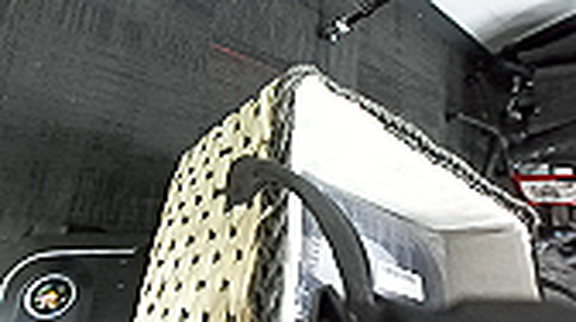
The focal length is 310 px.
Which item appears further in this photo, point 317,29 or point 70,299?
point 317,29

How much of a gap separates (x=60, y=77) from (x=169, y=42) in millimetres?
270

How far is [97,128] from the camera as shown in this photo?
687 mm

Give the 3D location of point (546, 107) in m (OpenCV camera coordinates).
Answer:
(1.073, -0.252, 1.245)

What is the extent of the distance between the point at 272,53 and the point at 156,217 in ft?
2.058

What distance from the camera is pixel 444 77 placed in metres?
1.691

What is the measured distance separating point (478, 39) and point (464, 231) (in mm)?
1736

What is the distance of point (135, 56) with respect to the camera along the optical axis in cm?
75.0

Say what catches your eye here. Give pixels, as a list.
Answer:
- basket [231,248]

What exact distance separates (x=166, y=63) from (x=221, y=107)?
0.180 metres

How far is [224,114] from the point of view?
87.8cm

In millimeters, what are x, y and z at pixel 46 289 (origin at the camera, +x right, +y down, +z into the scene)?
(-303, 154, 390)

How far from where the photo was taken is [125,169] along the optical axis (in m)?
0.710

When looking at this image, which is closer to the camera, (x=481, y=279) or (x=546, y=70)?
(x=481, y=279)

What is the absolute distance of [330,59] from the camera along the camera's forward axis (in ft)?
3.824

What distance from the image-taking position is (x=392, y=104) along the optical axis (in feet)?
4.503

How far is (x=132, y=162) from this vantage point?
721mm

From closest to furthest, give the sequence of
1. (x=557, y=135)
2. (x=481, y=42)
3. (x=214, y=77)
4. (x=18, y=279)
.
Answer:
(x=18, y=279) → (x=214, y=77) → (x=557, y=135) → (x=481, y=42)
